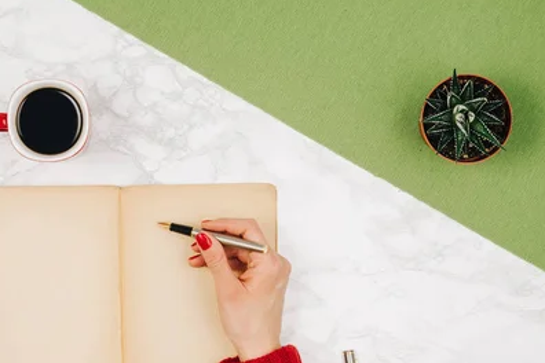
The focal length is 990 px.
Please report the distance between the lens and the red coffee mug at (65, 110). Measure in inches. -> 37.7 in.
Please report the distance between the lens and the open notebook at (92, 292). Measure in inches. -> 39.4 in.
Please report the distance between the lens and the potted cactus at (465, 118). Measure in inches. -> 38.2 in.
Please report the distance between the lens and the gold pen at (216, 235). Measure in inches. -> 38.1 in.
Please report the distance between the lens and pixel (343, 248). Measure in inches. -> 40.2 in.
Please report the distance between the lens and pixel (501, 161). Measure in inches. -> 40.3 in.
